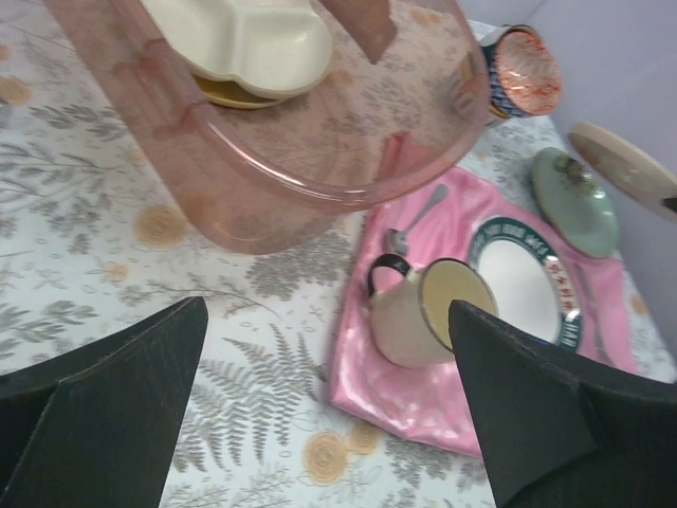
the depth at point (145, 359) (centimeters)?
10.2cm
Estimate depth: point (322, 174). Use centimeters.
45.4cm
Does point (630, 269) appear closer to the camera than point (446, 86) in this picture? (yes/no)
no
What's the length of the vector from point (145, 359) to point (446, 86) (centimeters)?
41.0cm
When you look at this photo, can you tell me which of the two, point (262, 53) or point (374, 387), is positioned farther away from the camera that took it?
point (262, 53)
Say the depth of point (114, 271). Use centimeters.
31.9cm
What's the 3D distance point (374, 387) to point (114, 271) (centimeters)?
24.0cm
